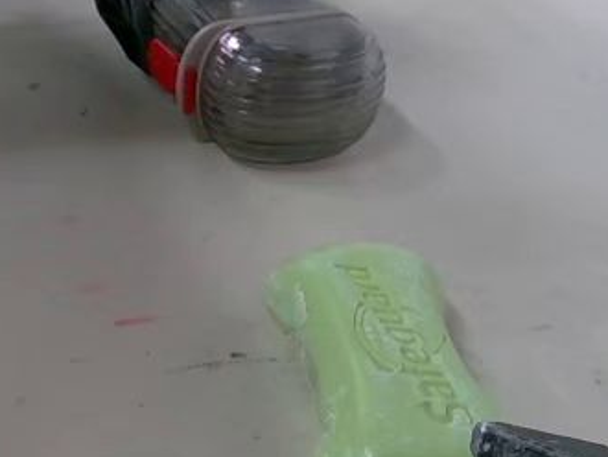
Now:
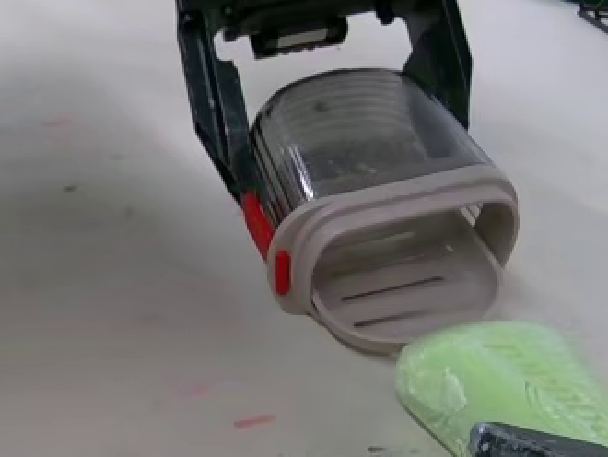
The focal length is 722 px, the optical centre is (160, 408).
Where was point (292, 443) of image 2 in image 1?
[160, 343]
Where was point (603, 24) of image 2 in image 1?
out of view
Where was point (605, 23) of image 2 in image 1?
out of view
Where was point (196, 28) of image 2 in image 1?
out of view
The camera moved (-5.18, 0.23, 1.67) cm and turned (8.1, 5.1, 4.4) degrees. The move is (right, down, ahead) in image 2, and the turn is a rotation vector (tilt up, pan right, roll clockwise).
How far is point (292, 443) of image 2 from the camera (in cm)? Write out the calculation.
Same point in image 1: (160, 343)
Lens distortion: small
Corrected for the turn = (160, 343) rotated by (-8.1, -5.1, -4.4) degrees = (95, 448)
Shift in x = 95 - 292 = -197 px
Pixels from centre = 95 - 160 = -65 px
Depth = (focal length · move right - pixels from centre · move ahead) / shift = (722 · (-5.18) - (-65) · 1.67) / (-197) = (-3739.96 - (-108.55)) / (-197) = -3631.41 / (-197) = 18.4 cm
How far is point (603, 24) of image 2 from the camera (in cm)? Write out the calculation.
Same point in image 1: out of view, so can't triangulate
Depth ≈ 47.7 cm
